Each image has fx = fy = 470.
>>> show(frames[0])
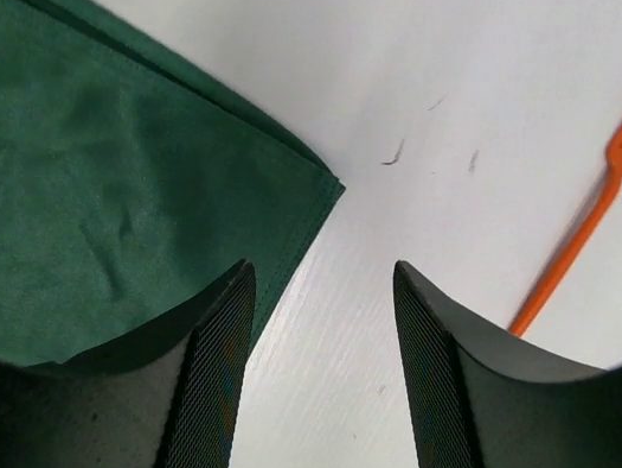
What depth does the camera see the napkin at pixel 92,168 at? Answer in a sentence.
I'd say 18.4 cm.

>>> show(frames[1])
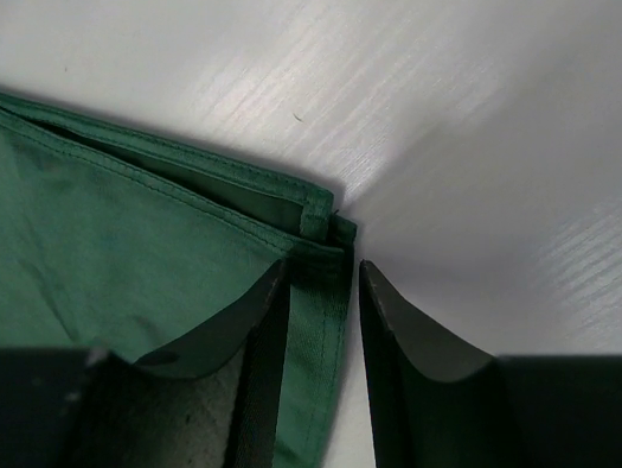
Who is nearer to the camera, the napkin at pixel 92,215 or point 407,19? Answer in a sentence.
That would be point 407,19.

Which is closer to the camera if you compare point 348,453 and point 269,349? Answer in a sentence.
Point 269,349 is in front.

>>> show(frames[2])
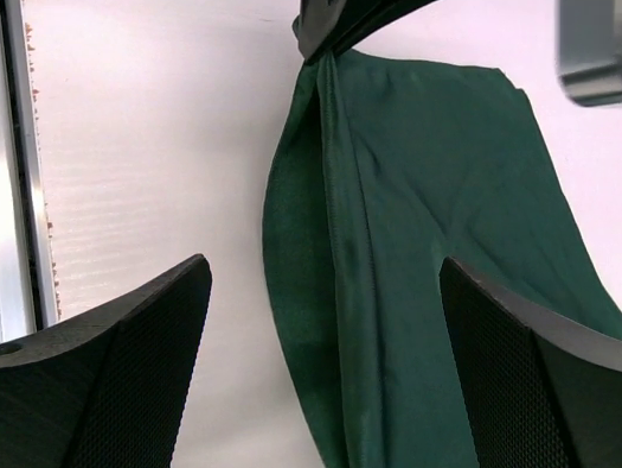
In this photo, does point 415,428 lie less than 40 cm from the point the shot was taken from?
yes

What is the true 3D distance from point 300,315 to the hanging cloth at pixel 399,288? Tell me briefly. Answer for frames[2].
Around 6.0 cm, point to point.

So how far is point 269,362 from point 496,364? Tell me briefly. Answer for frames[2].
Roughly 12.6 cm in a straight line.

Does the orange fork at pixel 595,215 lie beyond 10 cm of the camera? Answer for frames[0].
yes

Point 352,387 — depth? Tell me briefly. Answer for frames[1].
Roughly 16.5 cm from the viewpoint.

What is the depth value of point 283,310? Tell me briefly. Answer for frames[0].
Approximately 21.8 cm.

